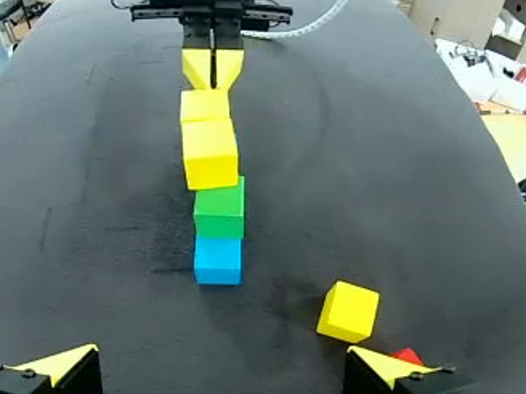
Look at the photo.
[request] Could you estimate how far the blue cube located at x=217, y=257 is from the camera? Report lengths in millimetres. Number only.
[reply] 218
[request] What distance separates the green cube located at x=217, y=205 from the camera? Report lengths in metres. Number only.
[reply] 0.203
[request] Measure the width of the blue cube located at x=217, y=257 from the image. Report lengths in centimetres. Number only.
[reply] 3.0
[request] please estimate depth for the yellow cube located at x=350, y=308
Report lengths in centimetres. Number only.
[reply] 20.0
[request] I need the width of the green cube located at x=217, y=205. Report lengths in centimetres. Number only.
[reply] 3.0
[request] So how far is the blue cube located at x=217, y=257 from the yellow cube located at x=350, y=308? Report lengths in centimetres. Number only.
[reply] 9.3
